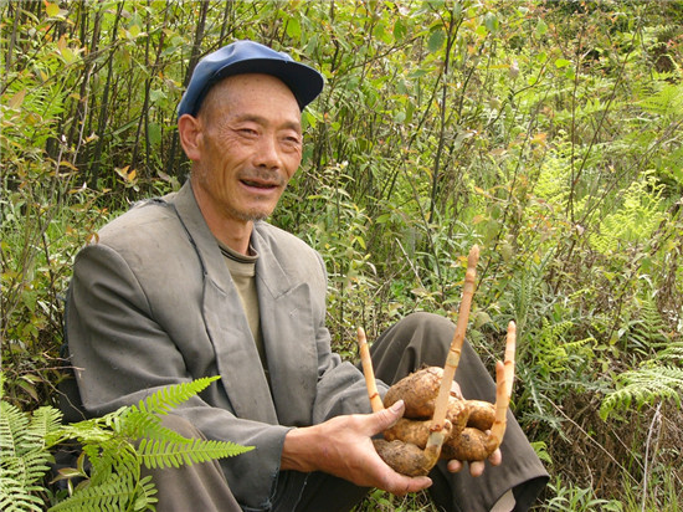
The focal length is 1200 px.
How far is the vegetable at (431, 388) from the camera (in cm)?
144.0
